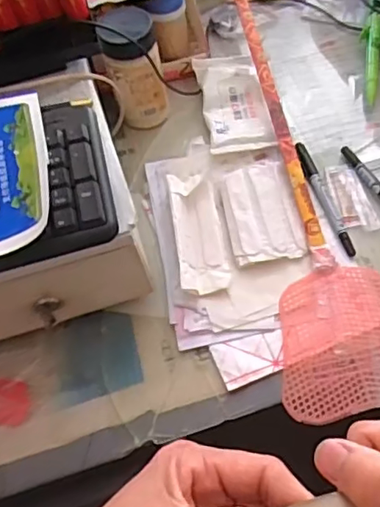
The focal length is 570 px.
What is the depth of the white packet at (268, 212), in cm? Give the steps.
Edge pixels: (252, 163), (272, 260)
Physical span ≈ 9.4 cm
Span in pixels = √((272 − 252)² + (260 − 163)²) = 99 px
Distance = focal length × physical span / span in pixels = 570 × 9.4 / 99 = 54.1 cm
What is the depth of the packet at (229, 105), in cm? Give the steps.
Edge pixels: (225, 56), (245, 151)
Physical span ≈ 10.3 cm
Span in pixels = √((245 − 225)² + (151 − 56)²) = 97 px
Distance = focal length × physical span / span in pixels = 570 × 10.3 / 97 = 60.5 cm
